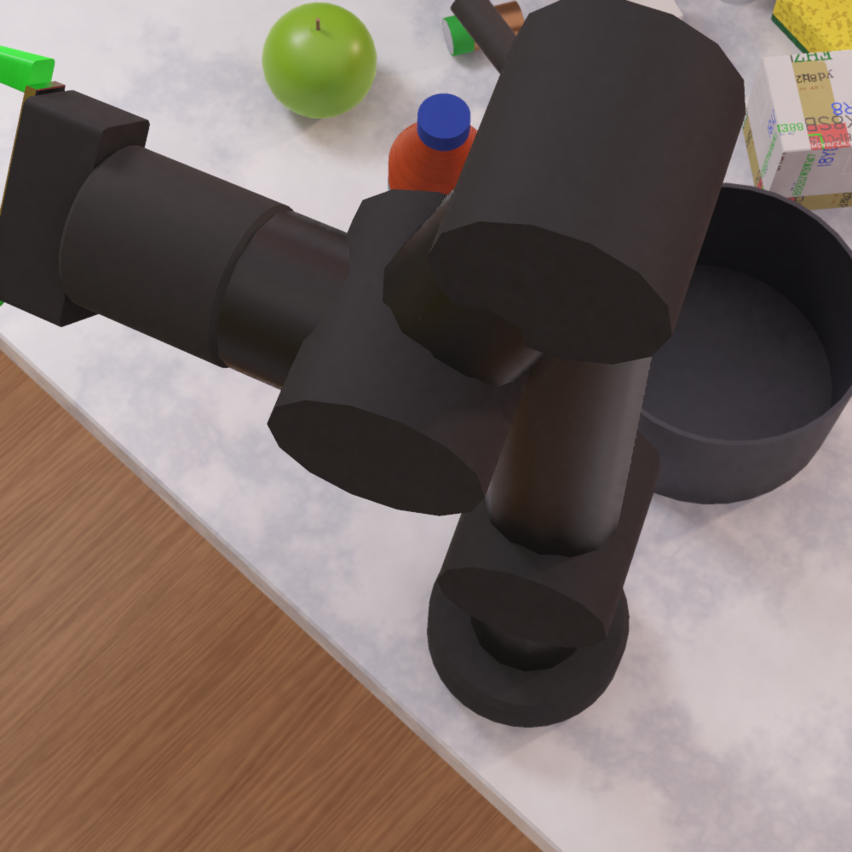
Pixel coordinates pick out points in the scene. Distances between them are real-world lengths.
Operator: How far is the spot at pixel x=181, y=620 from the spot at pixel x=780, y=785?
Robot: 0.95 metres
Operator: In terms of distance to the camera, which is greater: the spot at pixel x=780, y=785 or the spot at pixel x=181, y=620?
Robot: the spot at pixel x=181, y=620
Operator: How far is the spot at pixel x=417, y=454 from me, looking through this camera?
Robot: 0.72 metres
